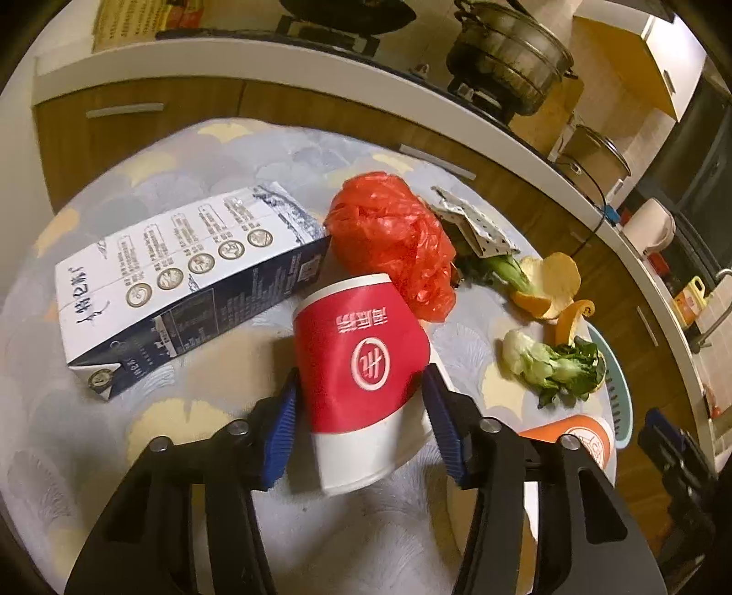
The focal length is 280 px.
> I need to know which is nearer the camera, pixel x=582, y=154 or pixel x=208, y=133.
pixel x=208, y=133
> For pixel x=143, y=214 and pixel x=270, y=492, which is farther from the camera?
pixel x=143, y=214
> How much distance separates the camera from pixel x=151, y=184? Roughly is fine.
151 mm
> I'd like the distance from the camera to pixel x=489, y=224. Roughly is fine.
193 mm
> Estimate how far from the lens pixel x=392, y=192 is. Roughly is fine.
142 mm
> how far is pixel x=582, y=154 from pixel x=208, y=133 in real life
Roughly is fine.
1066 mm
